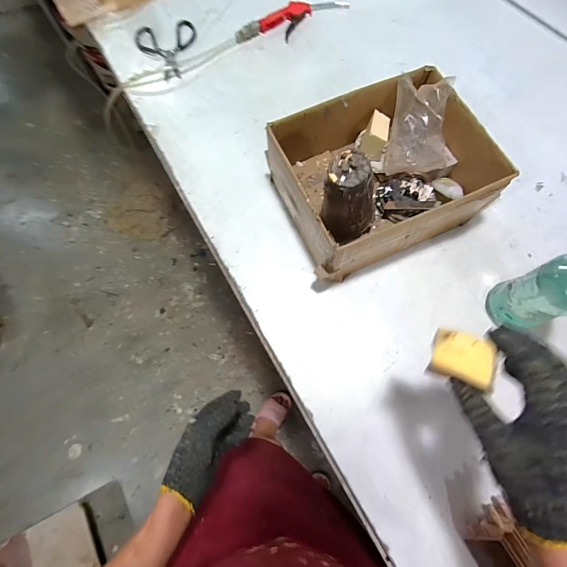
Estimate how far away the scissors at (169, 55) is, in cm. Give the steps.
Edges: (134, 38), (196, 38)
True size across the view ≈ 14.9 cm
Apparent size = 196 − 134 = 62 px
Focal length ≈ 310 px
Depth = focal length × true size / apparent size = 310 × 14.9 / 62 = 74.5 cm
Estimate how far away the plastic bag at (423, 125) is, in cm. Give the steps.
Edges: (409, 75), (409, 174)
True size across the view ≈ 17.0 cm
Apparent size = 174 − 75 = 99 px
Depth = focal length × true size / apparent size = 310 × 17.0 / 99 = 53.2 cm
